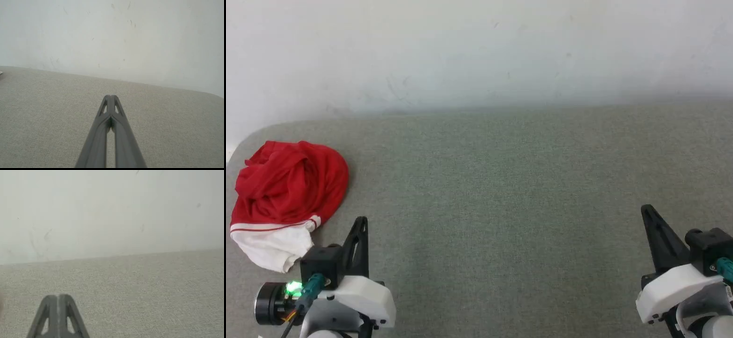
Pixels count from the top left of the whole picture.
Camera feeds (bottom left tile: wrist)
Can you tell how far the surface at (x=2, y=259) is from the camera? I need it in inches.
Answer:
Around 22.5in.
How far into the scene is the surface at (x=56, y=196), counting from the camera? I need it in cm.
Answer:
Estimated at 52.5cm.
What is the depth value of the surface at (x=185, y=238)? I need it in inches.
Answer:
It's roughly 25.8in from the lens.
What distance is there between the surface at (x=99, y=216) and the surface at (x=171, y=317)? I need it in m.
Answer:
The distance is about 0.321m.
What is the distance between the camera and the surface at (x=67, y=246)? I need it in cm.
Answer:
I'd estimate 59.2cm.
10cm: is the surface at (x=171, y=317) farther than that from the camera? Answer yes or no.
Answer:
Yes
